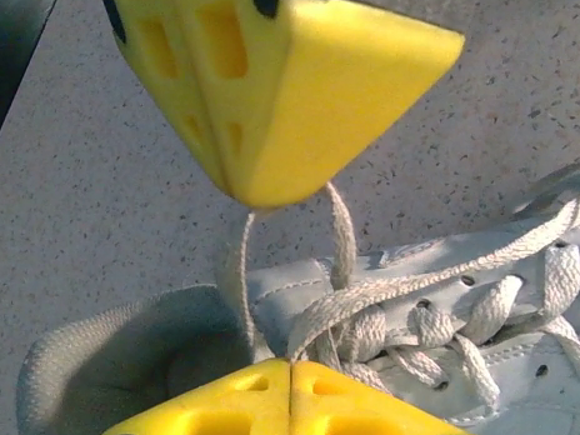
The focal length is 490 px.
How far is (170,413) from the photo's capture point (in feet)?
0.231

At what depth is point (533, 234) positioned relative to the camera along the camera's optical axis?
127mm

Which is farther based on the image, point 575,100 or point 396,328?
point 575,100

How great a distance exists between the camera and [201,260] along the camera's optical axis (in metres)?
0.286

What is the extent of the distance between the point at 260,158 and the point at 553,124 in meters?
0.183

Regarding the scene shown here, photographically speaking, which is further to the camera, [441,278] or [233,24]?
[441,278]

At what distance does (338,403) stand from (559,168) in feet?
0.568

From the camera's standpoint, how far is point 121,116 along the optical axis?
0.363 meters

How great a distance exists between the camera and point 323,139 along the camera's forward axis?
0.243ft

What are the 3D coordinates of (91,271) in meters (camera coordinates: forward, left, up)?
(0.332, 0.136, -0.037)

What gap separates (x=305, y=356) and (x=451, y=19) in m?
0.076

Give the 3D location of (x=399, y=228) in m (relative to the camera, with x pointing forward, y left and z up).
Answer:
(0.231, -0.052, -0.005)

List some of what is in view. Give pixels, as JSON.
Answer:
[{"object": "flat white woven lace", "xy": [343, 241]}]

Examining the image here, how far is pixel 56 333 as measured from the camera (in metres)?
0.161

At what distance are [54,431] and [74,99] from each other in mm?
321

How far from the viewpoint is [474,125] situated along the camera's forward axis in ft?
0.741

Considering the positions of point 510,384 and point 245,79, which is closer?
point 245,79

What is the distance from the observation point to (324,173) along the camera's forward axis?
3.26 inches
